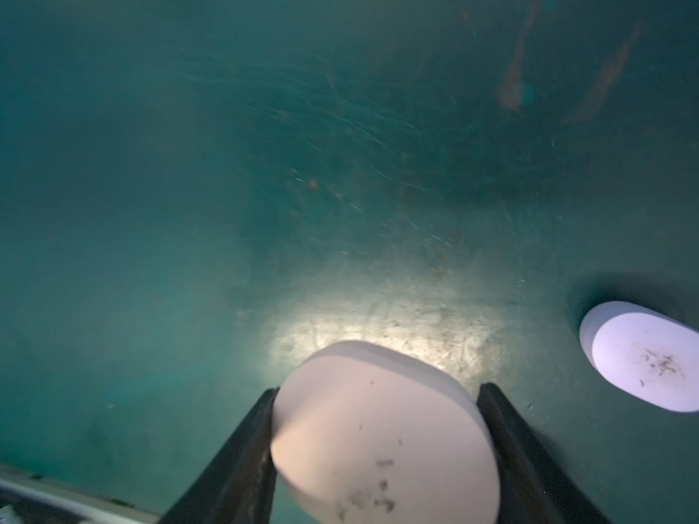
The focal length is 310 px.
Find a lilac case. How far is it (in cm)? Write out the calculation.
Location: (659, 362)
Edge pixels: (637, 397), (672, 319)
Size in pixels = sqrt((672 - 637)**2 + (397 - 319)**2) = 85 px
True size ~ 4.1 cm
Distance = focal length * true size / size in pixels = 310 * 4.1 / 85 = 15.0 cm
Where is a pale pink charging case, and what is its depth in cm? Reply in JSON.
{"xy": [384, 445], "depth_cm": 6.9}
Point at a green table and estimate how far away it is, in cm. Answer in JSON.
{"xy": [165, 165], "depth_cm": 24.8}
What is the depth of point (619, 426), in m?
0.182
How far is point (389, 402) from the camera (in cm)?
7.2
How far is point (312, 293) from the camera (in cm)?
22.5
